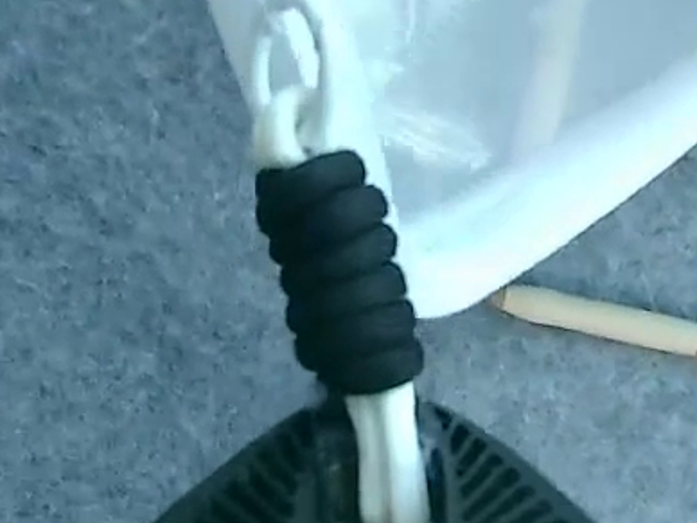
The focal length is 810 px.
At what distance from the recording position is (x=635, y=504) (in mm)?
257

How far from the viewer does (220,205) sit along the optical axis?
245 millimetres

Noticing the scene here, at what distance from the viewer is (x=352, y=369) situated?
0.363 feet

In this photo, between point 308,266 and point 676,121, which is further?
point 676,121

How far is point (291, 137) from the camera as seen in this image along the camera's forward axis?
112 millimetres

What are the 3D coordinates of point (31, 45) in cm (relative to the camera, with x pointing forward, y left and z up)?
(24.0, 8.9, 6.1)

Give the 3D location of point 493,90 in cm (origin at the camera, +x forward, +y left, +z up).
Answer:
(24.3, -4.4, 5.2)

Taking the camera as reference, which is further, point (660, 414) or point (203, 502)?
point (660, 414)

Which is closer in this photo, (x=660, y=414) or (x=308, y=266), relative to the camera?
(x=308, y=266)

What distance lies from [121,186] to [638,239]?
0.158 metres

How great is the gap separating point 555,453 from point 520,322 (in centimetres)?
4.5

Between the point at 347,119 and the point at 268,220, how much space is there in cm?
1.8

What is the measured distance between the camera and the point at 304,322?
11.2 centimetres

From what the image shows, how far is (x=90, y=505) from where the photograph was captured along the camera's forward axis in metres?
0.251

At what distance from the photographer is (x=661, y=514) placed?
0.258 meters

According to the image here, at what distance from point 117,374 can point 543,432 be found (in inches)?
5.19

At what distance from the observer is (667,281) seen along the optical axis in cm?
25.1

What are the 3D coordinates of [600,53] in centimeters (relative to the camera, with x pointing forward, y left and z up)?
(24.2, -7.7, 6.4)

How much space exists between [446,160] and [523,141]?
0.080ft

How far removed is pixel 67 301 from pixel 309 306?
0.155 metres

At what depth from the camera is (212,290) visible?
9.73 inches
